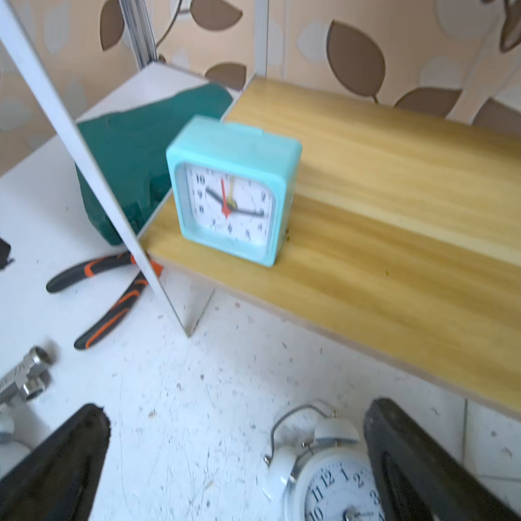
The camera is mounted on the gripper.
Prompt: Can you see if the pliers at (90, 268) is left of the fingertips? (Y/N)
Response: Y

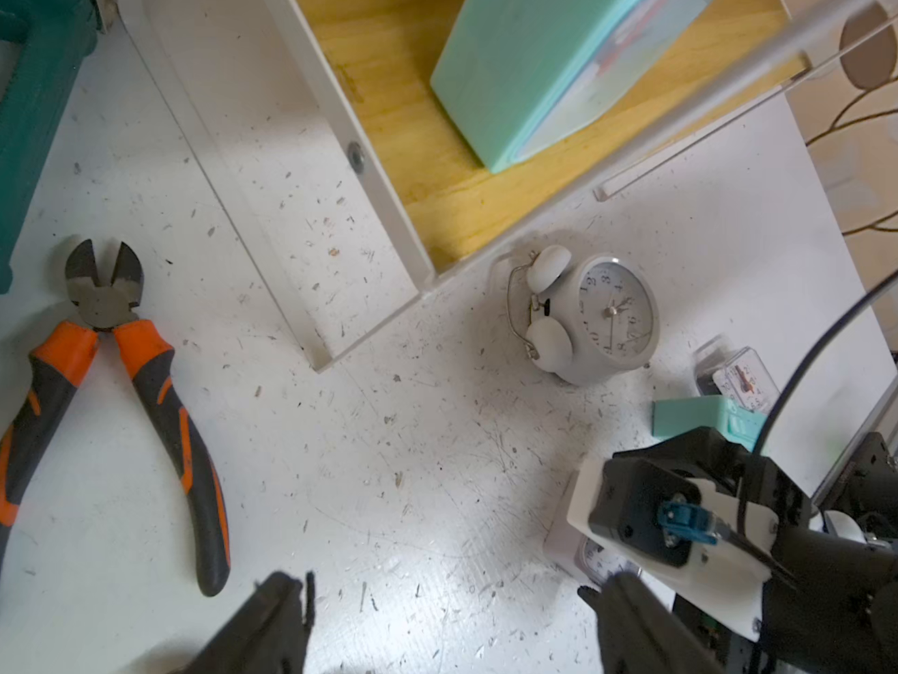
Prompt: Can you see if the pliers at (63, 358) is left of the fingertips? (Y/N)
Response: Y

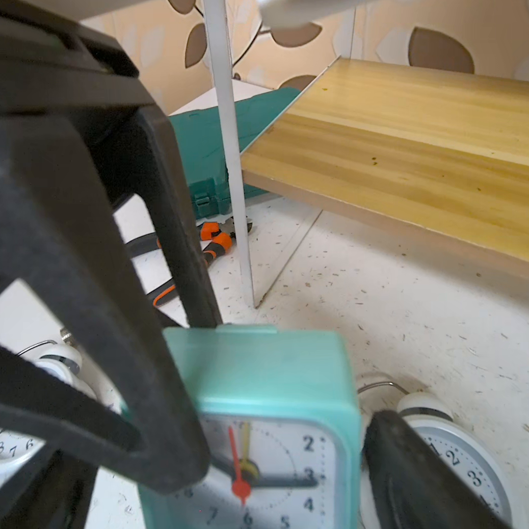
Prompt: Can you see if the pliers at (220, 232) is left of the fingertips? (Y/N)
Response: Y

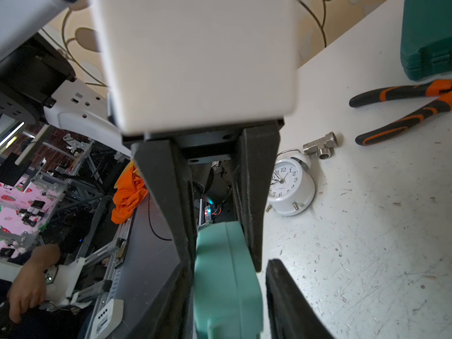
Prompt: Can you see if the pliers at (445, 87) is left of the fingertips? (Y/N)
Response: N

